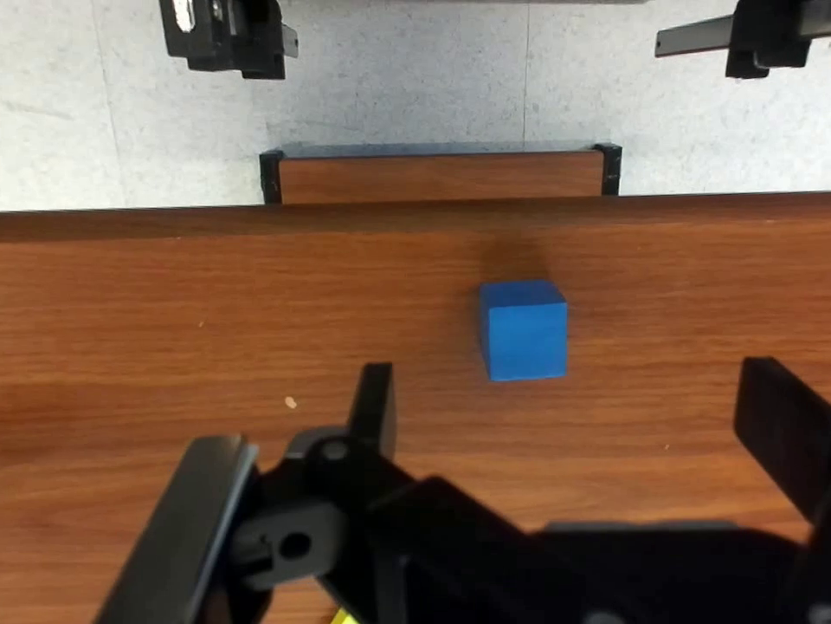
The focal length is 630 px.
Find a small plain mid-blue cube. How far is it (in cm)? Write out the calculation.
Location: (526, 341)
Edge pixels: (522, 280), (526, 379)
Apparent size = √((526 - 522)² + (379 - 280)²) = 99 px
Physical size ≈ 3.8 cm
Distance from the camera = focal length × physical size / apparent size = 630 × 3.8 / 99 = 24.2 cm
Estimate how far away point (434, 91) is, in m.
0.912
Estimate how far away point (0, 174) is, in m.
0.940
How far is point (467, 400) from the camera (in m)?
0.268
